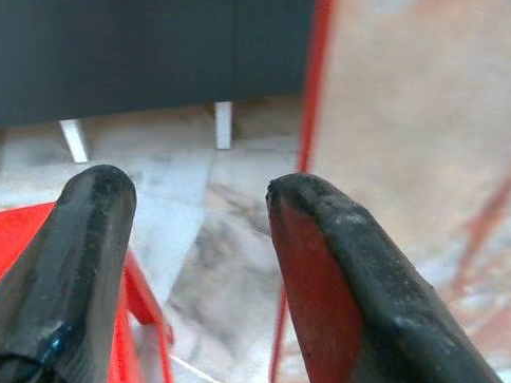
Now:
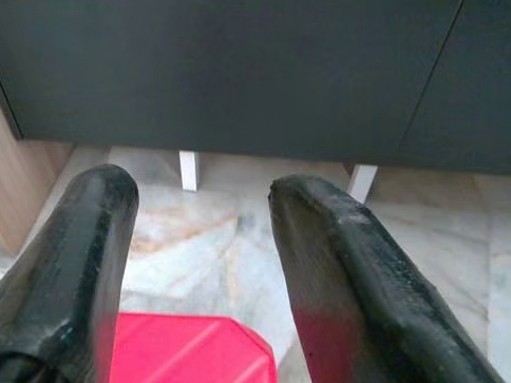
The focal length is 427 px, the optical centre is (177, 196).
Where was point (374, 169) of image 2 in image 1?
[228, 106]
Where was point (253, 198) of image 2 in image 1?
[139, 157]
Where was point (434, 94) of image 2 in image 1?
[247, 32]
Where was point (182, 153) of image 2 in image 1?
[66, 130]
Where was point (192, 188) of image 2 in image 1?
[83, 160]
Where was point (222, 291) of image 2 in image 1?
hidden
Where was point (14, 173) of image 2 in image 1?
out of view
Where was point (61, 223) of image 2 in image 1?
on the gripper
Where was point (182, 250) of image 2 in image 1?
hidden
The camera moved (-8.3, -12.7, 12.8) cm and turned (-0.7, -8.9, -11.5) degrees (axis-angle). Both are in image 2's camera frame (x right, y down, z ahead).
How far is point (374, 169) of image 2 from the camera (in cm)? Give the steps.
In image 1: (228, 106)
Lens distortion: small
Without the rotation = (228, 106) rotated by (0.7, 8.9, 11.5) degrees = (315, 117)
Shift in x = 315 - 374 = -59 px
Pixels from centre = 315 - 177 = 138 px
Depth = (focal length * move right - pixels from centre * move ahead) / shift = (427 * (-8.3) - 138 * 12.8) / (-59) = (-3544.1 - 1766.4) / (-59) = -5310.5 / (-59) = 90.0 cm
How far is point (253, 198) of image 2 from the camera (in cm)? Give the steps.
In image 1: (139, 157)
Lens distortion: small
Without the rotation = (139, 157) rotated by (0.7, 8.9, 11.5) degrees = (214, 152)
Shift in y = 152 - 198 = -46 px
Pixels from centre = 152 - 196 = -44 px
Depth = (focal length * move down - pixels from centre * move ahead) / shift = (427 * (-12.7) - (-44) * 12.8) / (-46) = (-5422.9 - (-563.2)) / (-46) = -4859.7 / (-46) = 105.6 cm
